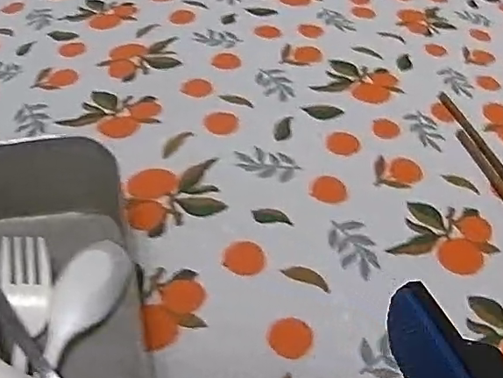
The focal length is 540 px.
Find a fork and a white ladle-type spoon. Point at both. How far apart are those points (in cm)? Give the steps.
Fork: pixel (24, 259), depth ≈ 24.1 cm
White ladle-type spoon: pixel (87, 294), depth ≈ 23.4 cm
Offset in the image plane ≈ 3.4 cm
Depth offset = 24.1 − 23.4 = 0.7 cm
Straight-line distance = √(offset in the image plane² + depth offset²) = √(3.4² + 0.7²) = 3.5 cm
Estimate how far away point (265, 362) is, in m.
0.224
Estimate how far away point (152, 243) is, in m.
0.274
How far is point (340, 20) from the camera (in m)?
0.433
